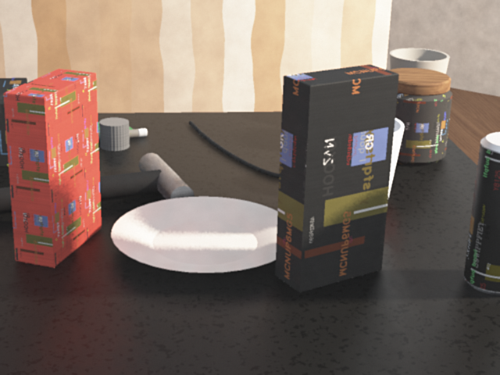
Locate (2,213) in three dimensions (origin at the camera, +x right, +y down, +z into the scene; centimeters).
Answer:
(-25.2, 2.7, 92.9)

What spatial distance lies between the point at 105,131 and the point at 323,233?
426 mm

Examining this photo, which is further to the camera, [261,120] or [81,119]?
[261,120]

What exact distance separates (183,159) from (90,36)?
45.5 cm

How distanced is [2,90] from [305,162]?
1.602 feet

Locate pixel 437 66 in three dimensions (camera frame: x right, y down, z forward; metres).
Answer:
(0.236, -0.152, 1.152)

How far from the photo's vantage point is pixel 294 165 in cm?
75.8

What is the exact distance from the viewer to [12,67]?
1.46 metres

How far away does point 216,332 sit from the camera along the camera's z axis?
0.72 metres

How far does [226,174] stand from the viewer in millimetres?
1053

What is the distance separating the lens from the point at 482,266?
30.93 inches

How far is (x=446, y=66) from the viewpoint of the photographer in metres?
1.17

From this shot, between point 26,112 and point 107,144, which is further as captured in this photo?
point 107,144

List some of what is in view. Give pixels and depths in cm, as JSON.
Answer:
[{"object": "jar", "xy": [423, 115], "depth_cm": 107.1}, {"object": "cap", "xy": [114, 133], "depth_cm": 111.2}]

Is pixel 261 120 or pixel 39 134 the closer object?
pixel 39 134

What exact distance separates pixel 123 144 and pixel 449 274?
18.35 inches

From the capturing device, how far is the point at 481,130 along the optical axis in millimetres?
3565

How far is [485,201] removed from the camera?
76.8cm
